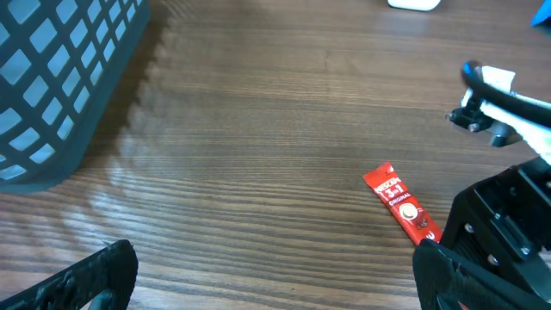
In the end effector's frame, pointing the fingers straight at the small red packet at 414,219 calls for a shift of 132 mm to the right and 98 mm down.
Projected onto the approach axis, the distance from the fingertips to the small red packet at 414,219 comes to 140 mm.
